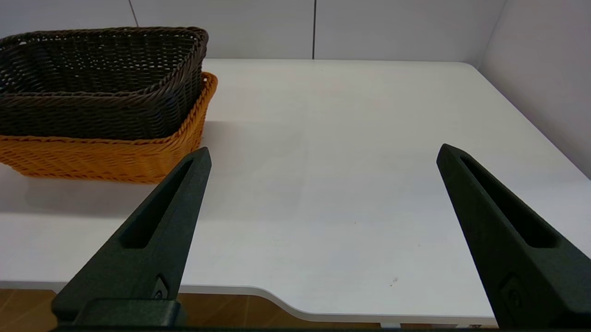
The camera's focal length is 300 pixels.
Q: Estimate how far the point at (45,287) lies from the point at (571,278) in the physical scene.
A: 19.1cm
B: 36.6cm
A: B
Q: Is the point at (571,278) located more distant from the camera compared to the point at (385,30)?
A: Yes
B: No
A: B
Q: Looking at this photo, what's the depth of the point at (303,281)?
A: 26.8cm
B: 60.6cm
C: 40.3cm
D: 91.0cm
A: A
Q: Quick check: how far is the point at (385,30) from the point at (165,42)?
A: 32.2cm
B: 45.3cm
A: B
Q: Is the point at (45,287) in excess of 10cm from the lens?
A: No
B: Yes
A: B
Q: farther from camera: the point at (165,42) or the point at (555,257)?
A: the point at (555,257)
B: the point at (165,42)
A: B
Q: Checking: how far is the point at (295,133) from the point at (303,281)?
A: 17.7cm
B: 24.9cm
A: B
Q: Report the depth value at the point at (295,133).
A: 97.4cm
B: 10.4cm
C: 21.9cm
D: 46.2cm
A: D
